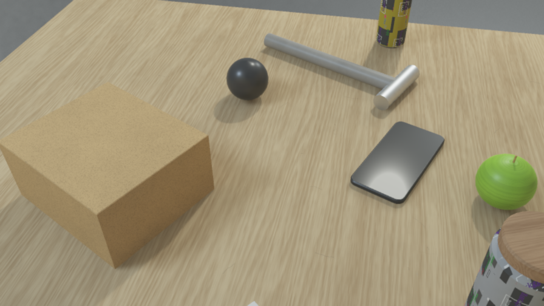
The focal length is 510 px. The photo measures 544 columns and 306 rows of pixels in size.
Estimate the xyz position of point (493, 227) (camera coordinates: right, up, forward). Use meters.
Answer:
(0.268, -0.090, 0.620)

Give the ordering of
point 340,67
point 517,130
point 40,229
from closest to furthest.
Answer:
point 40,229, point 517,130, point 340,67

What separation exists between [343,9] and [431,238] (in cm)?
235.6

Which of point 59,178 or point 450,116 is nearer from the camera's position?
point 59,178

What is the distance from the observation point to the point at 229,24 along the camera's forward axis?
3.356ft

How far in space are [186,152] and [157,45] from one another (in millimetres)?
436

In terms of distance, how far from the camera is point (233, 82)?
0.786m

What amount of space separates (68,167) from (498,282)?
1.473ft

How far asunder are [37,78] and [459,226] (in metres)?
0.714

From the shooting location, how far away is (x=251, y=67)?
781 mm

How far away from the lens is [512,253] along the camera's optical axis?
41.5 centimetres

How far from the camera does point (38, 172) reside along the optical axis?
566 millimetres

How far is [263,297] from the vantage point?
1.798 feet

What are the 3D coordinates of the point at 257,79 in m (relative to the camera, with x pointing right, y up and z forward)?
(-0.022, 0.112, 0.782)

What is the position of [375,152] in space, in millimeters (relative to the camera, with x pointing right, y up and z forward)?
(144, 0, 713)

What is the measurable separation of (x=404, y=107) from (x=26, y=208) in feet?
1.839

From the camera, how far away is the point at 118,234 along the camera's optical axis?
1.821ft

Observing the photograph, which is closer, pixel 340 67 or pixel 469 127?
pixel 469 127

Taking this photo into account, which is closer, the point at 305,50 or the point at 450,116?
the point at 450,116

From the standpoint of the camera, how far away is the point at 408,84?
2.720 feet

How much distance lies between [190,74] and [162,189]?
1.142 ft

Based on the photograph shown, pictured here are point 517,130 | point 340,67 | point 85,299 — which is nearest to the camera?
point 85,299

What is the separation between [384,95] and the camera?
0.786 metres
